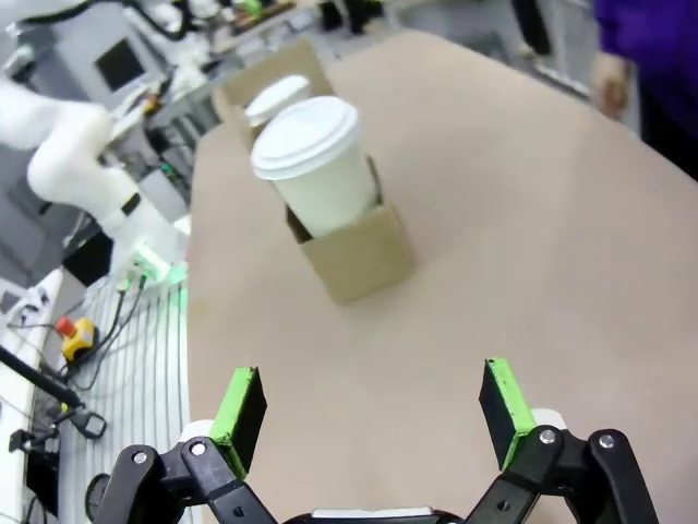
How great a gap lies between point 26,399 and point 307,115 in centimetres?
82.2

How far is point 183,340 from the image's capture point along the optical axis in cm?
67.5

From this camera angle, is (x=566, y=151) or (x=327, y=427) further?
(x=566, y=151)

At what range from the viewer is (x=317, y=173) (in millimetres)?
283

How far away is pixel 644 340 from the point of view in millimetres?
248

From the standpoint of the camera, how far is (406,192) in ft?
1.516

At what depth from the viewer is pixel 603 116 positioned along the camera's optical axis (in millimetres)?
415

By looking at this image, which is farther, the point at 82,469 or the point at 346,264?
the point at 82,469

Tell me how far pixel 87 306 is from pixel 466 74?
1043mm

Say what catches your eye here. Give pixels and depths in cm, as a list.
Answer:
- cup [314, 164]: 27.5 cm
- carrier [354, 252]: 34.8 cm

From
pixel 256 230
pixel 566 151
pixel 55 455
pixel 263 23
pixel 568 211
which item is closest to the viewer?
pixel 568 211

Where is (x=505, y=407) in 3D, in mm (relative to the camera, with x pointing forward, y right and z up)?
(106, 46, -41)

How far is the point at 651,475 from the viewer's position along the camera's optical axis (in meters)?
0.187

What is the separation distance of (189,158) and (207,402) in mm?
2132

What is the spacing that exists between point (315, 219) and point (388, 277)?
0.098 metres

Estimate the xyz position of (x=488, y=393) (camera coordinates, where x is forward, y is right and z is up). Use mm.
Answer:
(125, 47, -42)

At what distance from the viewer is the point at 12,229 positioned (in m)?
2.901

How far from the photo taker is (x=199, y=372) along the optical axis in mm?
410
